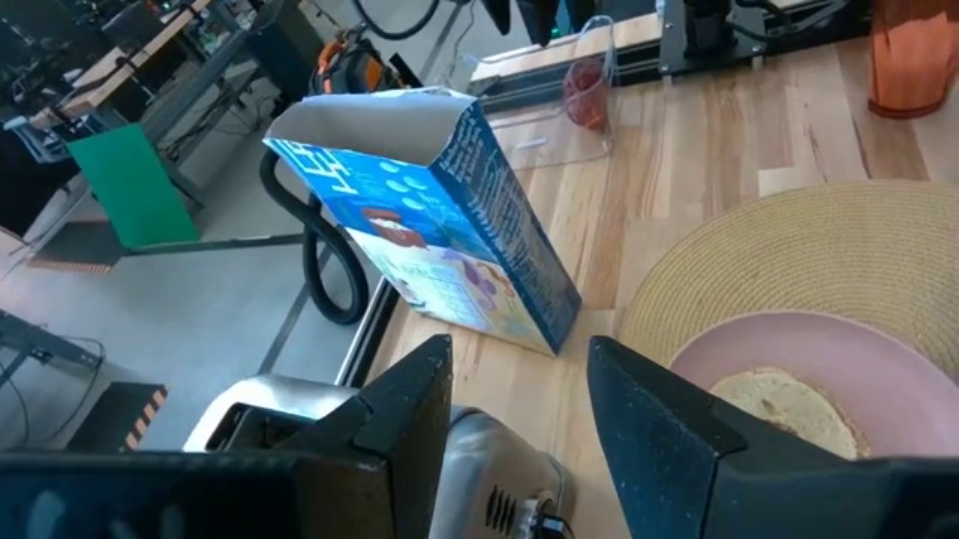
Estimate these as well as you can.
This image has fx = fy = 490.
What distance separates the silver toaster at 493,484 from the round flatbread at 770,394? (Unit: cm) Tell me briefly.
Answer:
About 23 cm apart.
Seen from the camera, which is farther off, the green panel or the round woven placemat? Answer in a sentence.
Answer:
The green panel lies farther out.
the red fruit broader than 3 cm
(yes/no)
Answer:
Yes
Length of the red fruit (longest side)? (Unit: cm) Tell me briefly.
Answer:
Around 9 cm, longest side.
